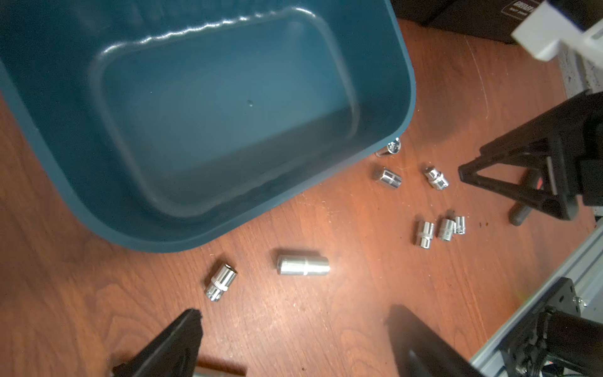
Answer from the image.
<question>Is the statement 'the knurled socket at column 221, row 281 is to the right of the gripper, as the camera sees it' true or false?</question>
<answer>false</answer>
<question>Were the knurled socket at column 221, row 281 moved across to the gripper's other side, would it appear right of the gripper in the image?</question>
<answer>yes</answer>
